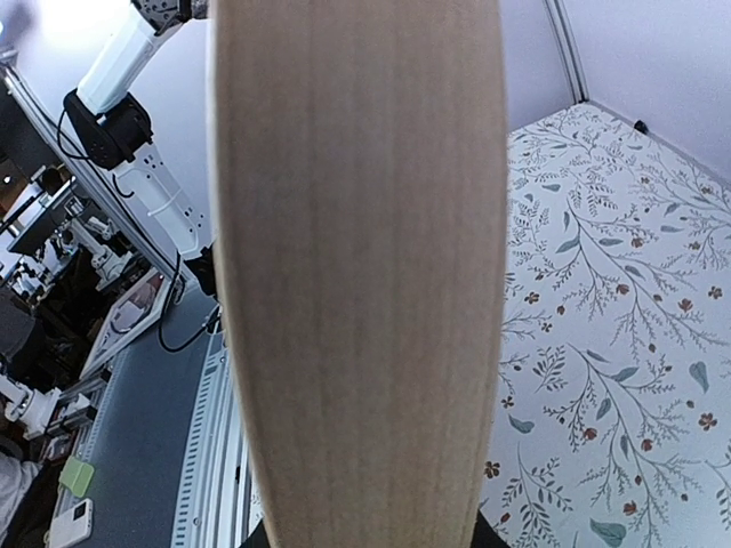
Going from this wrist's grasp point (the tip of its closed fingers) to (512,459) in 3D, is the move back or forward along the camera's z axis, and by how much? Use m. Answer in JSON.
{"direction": "forward", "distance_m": 0.209}

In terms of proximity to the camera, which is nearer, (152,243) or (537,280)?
(537,280)

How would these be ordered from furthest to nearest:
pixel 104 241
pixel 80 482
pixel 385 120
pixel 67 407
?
1. pixel 104 241
2. pixel 67 407
3. pixel 80 482
4. pixel 385 120

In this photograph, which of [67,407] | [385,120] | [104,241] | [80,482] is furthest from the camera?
[104,241]

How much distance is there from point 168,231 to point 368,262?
0.599 m

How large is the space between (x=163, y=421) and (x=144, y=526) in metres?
0.191

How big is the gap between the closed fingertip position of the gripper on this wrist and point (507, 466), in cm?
26.7

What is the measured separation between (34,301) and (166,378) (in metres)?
3.257

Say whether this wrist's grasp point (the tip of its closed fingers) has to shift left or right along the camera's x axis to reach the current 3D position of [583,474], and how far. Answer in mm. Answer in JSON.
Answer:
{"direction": "right", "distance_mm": 178}

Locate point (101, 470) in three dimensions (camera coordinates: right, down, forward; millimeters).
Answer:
(-505, 376, 551)

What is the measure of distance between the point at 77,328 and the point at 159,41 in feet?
12.158

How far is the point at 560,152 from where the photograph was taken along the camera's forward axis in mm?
573

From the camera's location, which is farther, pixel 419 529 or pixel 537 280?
pixel 537 280

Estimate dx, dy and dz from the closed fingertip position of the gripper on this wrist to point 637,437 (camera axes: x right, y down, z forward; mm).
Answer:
(226, 87, 160)

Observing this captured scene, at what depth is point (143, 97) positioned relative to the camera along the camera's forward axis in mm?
624

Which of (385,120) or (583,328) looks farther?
(583,328)

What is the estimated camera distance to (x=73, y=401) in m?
0.759

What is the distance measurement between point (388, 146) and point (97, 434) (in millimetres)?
904

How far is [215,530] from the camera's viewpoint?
0.374m

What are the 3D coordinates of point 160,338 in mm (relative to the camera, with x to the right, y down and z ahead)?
(-462, 148, 778)

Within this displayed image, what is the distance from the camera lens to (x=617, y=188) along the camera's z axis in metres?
0.456

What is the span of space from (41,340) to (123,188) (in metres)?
2.776

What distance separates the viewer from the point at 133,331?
84.1 centimetres

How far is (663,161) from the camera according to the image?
44.3 centimetres

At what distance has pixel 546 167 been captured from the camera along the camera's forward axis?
1.855 feet

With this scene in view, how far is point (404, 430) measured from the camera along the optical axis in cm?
5.5

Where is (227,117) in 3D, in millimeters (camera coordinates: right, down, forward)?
(-17, -19, 43)
